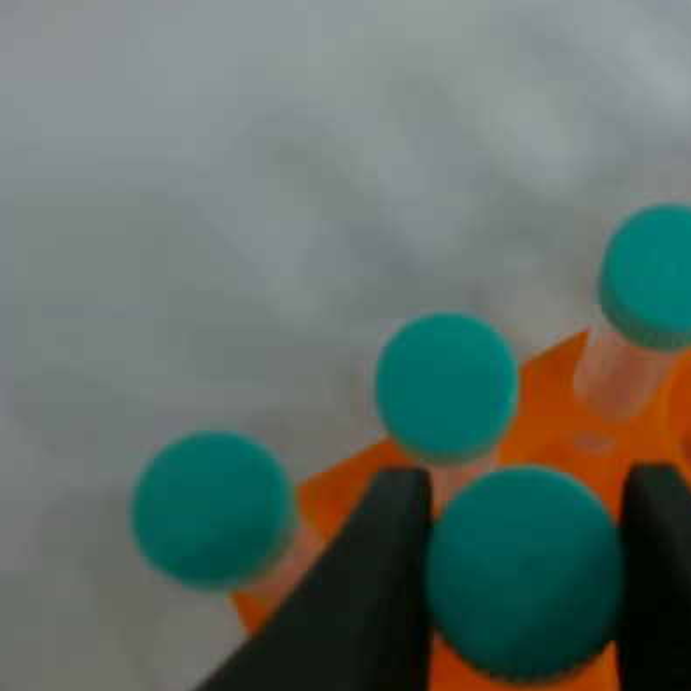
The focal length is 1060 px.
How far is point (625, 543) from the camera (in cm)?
11.3
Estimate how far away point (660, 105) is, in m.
0.284
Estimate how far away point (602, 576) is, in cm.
10.8
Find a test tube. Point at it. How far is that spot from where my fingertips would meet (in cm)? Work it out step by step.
Where the fingertips would meet: at (529, 540), depth ≈ 12.4 cm
Test tube: at (525, 576), depth ≈ 10.8 cm
Forward = object depth - fingertip depth = 10.8 - 12.4 = -1.6 cm
Right of the fingertips ≈ -0.1 cm
Down from the fingertips ≈ 0.0 cm
Distance = sqrt(forward^2 + right^2 + down^2) = sqrt((-1.6)^2 + (-0.1)^2 + 0.0^2) = 1.6 cm
